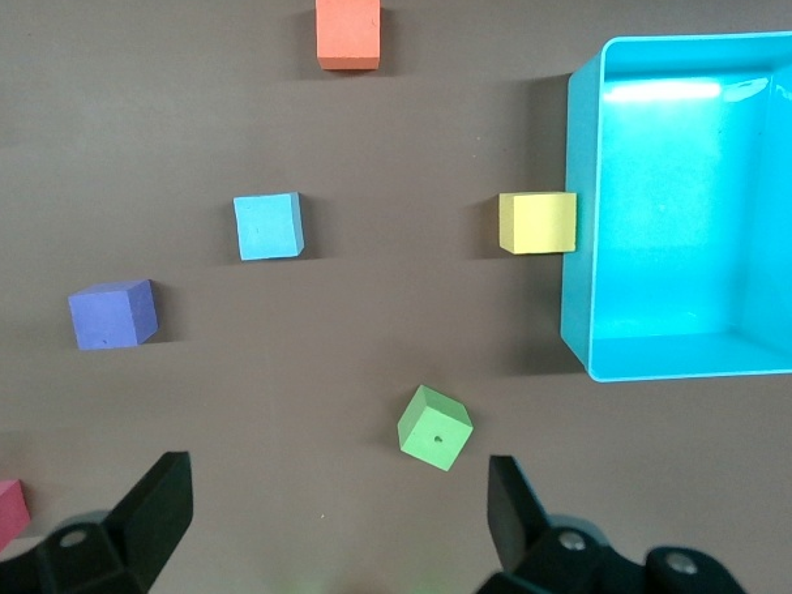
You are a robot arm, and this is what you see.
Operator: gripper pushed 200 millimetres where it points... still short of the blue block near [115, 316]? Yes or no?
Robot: yes
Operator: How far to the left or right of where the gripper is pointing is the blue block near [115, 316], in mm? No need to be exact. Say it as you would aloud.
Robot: left: two hundred fifty-eight millimetres
